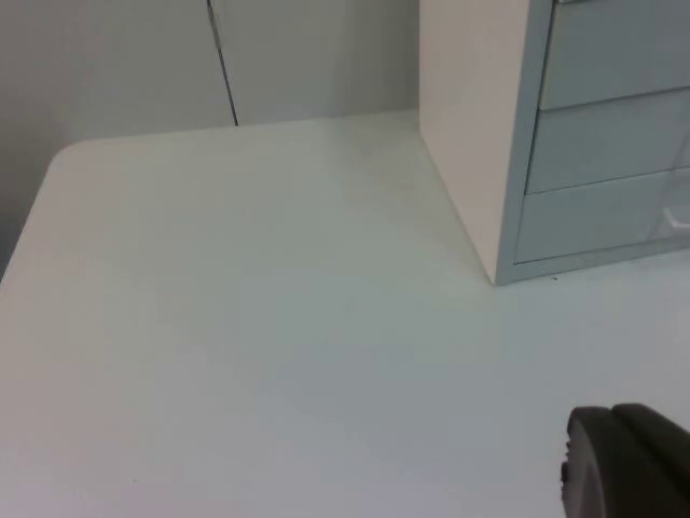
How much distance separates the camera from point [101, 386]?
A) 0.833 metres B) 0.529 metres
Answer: B) 0.529 metres
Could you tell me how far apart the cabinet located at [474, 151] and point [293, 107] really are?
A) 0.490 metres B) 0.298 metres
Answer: B) 0.298 metres
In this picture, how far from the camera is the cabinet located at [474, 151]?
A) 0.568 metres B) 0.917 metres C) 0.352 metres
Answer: A) 0.568 metres
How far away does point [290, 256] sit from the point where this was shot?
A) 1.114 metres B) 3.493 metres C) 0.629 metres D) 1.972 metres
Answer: C) 0.629 metres
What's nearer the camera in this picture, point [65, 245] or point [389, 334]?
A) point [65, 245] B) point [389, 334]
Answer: B) point [389, 334]
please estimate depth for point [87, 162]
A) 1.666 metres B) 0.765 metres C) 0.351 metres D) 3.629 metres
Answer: B) 0.765 metres
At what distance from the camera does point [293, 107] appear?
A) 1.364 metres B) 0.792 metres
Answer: B) 0.792 metres
